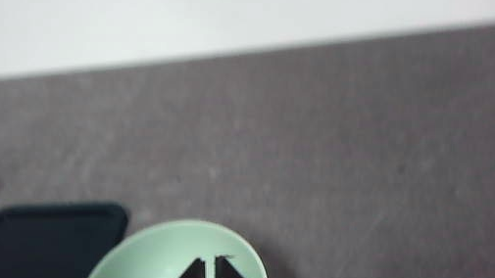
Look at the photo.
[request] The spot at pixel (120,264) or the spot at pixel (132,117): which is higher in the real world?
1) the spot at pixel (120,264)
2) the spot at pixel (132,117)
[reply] 1)
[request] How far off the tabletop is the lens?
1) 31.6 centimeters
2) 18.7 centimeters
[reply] 1)
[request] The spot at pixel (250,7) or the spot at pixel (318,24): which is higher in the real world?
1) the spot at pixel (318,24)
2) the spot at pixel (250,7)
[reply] 2)
